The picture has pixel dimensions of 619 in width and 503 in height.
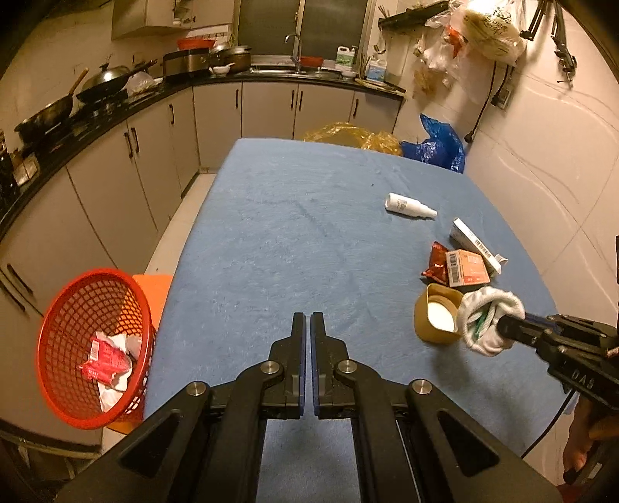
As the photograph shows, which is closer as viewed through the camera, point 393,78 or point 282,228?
point 282,228

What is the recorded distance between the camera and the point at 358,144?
3.213ft

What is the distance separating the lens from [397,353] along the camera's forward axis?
224mm

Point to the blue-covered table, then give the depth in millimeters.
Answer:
[310,240], 318 millimeters

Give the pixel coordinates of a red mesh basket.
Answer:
[93, 341]

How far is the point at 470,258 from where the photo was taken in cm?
27.2

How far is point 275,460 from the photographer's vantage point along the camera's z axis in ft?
0.469

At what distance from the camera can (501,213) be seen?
1.951 feet

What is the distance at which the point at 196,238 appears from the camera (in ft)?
0.957

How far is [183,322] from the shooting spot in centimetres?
21.4

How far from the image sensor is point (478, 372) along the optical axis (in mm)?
210

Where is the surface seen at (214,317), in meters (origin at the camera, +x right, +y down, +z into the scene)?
(-0.096, 0.061, 0.224)

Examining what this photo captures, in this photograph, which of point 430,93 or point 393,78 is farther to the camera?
point 393,78

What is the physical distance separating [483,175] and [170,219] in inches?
64.74

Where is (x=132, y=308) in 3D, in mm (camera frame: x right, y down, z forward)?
(-254, 73, 269)

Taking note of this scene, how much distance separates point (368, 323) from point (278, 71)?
1866mm

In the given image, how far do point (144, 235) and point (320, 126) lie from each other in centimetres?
129.4

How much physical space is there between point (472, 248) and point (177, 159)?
155.4cm

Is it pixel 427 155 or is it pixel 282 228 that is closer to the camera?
pixel 282 228
